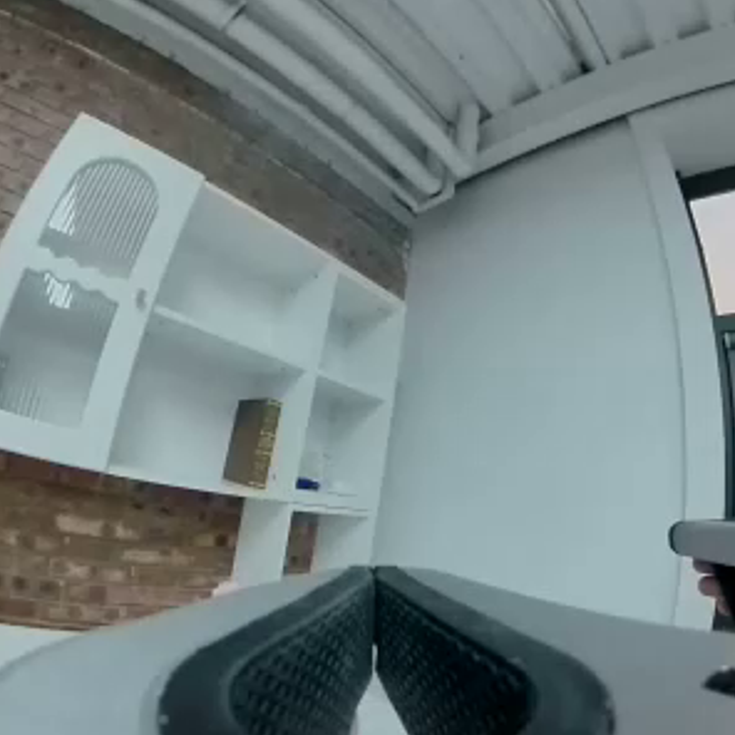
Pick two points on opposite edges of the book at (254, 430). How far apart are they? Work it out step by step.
Actual size ≈ 22.6 cm
Edges: (244, 485), (261, 398)
Size in pixels = sqrt((261 - 244)^2 + (485 - 398)^2) = 89 px
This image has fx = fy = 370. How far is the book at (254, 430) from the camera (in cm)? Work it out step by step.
Depth = focal length * actual size / size in pixels = 370 * 22.6 / 89 = 94.0 cm
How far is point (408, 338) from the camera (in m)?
1.609
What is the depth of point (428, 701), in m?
0.074
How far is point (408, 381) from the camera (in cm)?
154.4
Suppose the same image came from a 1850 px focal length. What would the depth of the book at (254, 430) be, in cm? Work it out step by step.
Depth = focal length * actual size / size in pixels = 1850 * 22.6 / 89 = 469.8 cm
